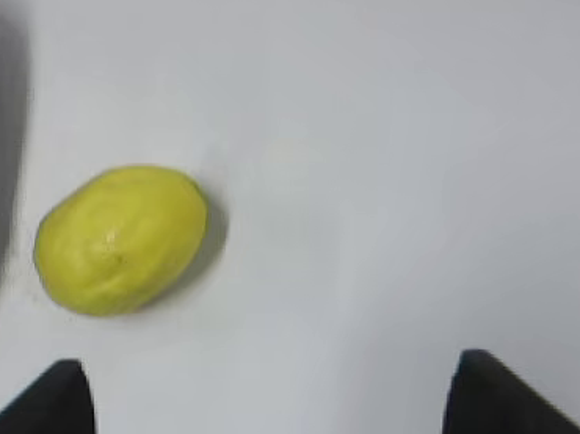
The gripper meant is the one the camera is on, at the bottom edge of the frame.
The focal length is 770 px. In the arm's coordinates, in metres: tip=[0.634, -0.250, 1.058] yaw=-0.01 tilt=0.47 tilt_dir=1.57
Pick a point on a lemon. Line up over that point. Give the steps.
Lemon: pixel (118, 240)
Going straight down, the gripper lands at: (265, 333)
Offset right in the image ~ -0.061 m
Offset up in the image ~ 0.042 m
Image right, in the arm's axes = (cos(yaw), sin(yaw)) = (cos(-0.01), sin(-0.01)) = (1.000, -0.010)
Image up, in the arm's axes = (-sin(yaw), cos(yaw)) = (0.010, 1.000)
Move = offset right * image right + offset up * image up = -0.061 * (1.000, -0.010) + 0.042 * (0.010, 1.000) = (-0.061, 0.043) m
Target = tip + move = (0.634, -0.250) + (-0.061, 0.043) = (0.573, -0.207) m
Length of the move = sqrt((-0.061)**2 + 0.043**2) = 0.075 m
Lined up before moving (within 0.02 m)? 0.075 >= 0.02, so no
